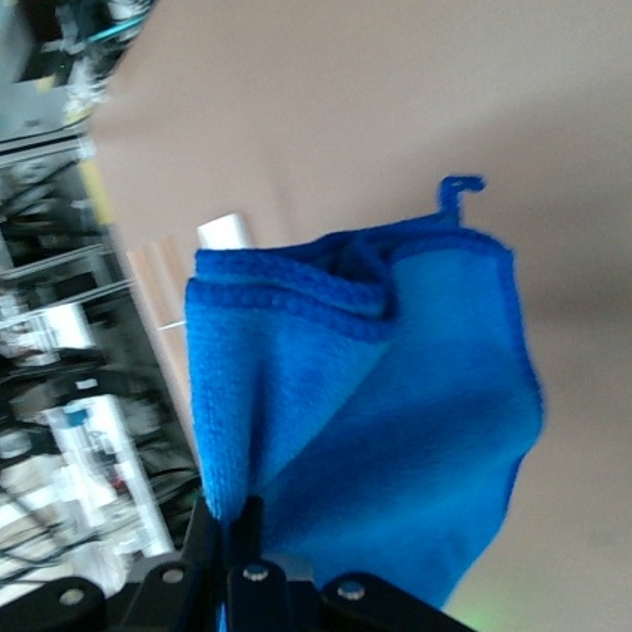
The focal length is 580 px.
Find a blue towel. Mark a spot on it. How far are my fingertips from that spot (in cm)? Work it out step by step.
Where the fingertips would meet: pixel (228, 527), depth ~ 16.4 cm
Blue towel: pixel (368, 393), depth ~ 16.5 cm
Ahead = object depth - fingertip depth = 16.5 - 16.4 = 0.1 cm
Right of the fingertips ~ 4.0 cm
Down from the fingertips ~ -3.8 cm
Distance = sqrt(ahead**2 + right**2 + down**2) = sqrt(0.1**2 + 4.0**2 + (-3.8)**2) = 5.5 cm
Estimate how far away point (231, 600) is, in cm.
10.9
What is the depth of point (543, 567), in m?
0.551
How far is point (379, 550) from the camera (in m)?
0.161
